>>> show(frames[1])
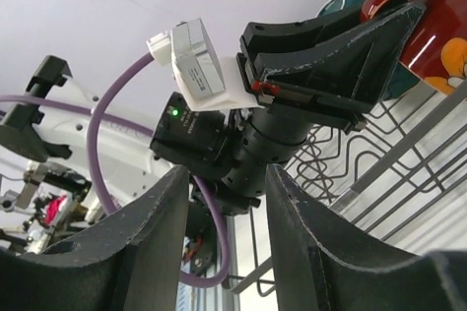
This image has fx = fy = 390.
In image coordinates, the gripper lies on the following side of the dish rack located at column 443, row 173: left.
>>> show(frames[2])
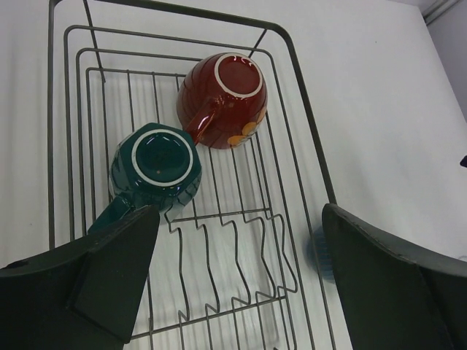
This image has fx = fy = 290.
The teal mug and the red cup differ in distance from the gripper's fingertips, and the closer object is the teal mug.
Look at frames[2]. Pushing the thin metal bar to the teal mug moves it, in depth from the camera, closer
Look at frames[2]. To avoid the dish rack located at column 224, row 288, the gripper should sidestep right.
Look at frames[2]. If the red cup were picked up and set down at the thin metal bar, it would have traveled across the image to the left.
